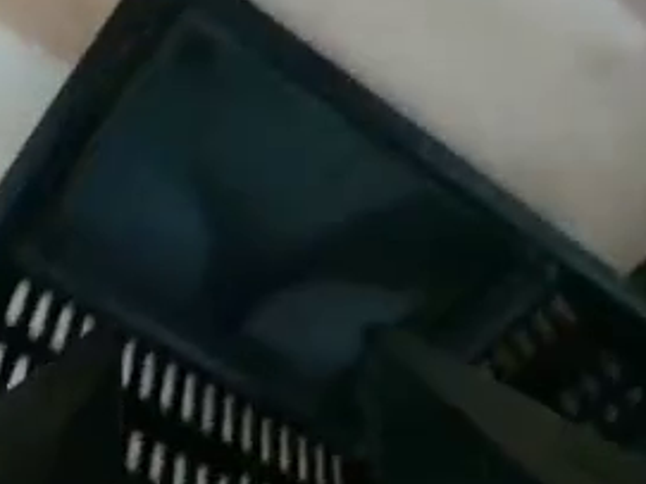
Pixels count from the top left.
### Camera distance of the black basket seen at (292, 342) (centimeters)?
21.6 cm

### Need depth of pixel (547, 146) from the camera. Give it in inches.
8.4 in

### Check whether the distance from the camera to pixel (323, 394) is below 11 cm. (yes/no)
no

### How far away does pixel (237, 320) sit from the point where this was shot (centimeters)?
21.0 cm

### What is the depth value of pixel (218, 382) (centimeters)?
21.6 cm

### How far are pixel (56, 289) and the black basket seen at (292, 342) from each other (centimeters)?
6.6 cm

